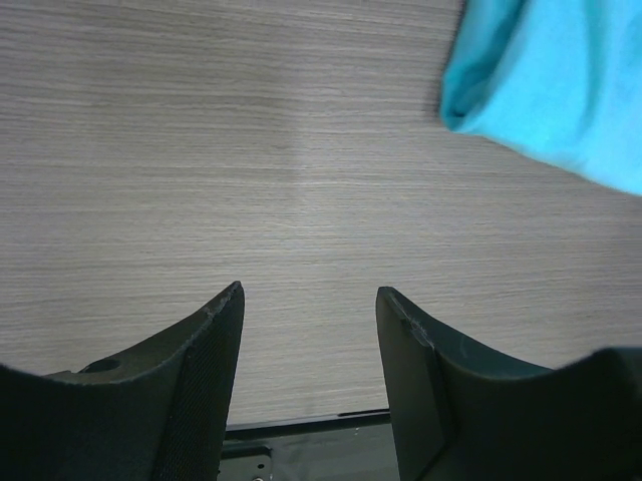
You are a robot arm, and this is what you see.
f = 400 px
> I'm checking: the turquoise t-shirt at (562, 90) further than 19 in from the camera? Return JSON.
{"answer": false}
> Find the distance between the surface at (522, 267) and the camera. [inches] Return JSON.
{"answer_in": 13.6}
> Which object lies further away from the lens, the surface at (208, 80) or the surface at (266, 404)? Return JSON.
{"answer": "surface at (266, 404)"}
> Tell me the distance between the camera and the surface at (413, 239). [inches] Return JSON.
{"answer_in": 12.3}
